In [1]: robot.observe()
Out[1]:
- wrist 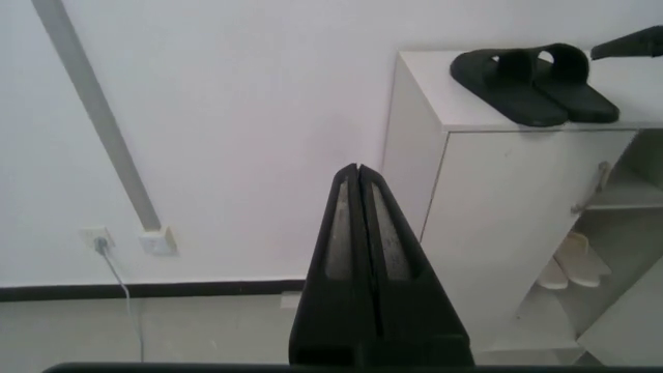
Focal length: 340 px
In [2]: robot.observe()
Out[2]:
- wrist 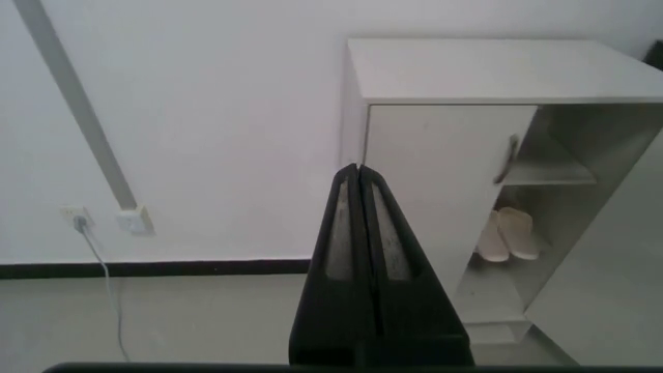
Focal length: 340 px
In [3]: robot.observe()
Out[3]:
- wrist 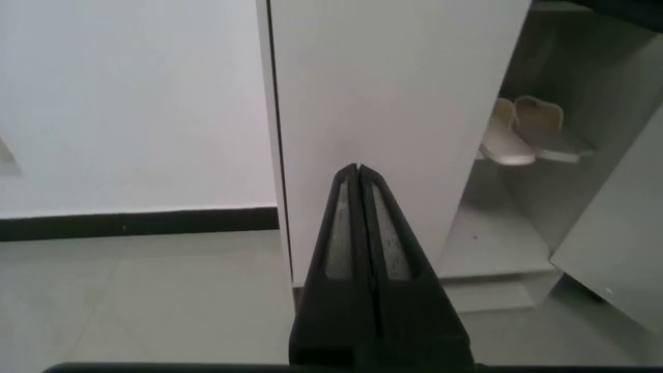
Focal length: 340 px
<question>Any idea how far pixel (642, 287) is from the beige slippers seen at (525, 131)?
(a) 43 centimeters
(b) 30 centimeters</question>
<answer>(b)</answer>
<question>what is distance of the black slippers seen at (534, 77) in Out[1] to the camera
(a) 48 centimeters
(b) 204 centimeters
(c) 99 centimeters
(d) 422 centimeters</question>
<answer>(a)</answer>
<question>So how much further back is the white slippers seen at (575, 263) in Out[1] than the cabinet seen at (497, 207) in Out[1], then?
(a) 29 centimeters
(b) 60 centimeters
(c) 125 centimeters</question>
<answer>(a)</answer>
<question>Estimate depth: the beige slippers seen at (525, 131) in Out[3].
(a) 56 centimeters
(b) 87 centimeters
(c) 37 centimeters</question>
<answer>(a)</answer>
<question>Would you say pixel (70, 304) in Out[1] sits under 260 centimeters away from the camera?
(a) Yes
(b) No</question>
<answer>(a)</answer>
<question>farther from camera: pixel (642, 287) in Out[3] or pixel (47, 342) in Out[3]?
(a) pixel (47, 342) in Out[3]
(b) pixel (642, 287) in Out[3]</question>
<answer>(a)</answer>
